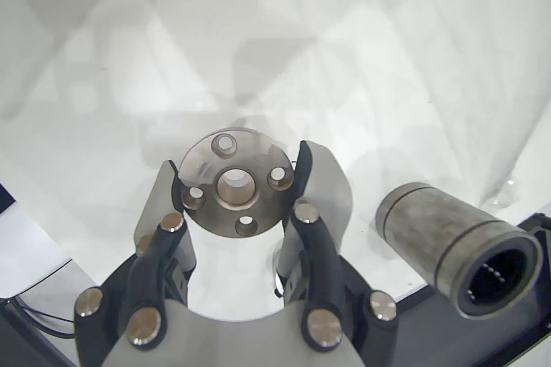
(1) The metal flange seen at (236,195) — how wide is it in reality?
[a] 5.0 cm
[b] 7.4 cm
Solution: a
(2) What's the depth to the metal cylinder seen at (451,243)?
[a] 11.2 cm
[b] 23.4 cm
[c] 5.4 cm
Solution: a
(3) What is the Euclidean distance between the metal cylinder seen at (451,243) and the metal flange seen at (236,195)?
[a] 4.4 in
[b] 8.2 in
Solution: a
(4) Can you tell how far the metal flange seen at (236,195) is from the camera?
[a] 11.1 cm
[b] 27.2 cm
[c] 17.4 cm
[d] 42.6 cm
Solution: a
